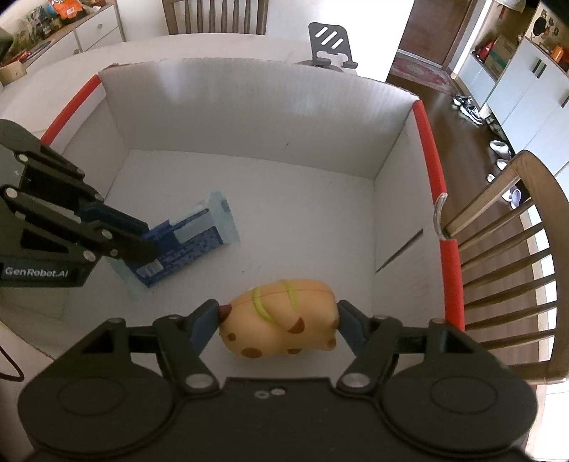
For this image, determine the depth of pixel (447, 178). About 1.316 m from the camera.
For this image, determine the depth of the box @ (248, 103). About 0.199 m from the camera.
For this image, determine the depth of the spotted toy @ (280, 316). About 0.136 m from the camera.
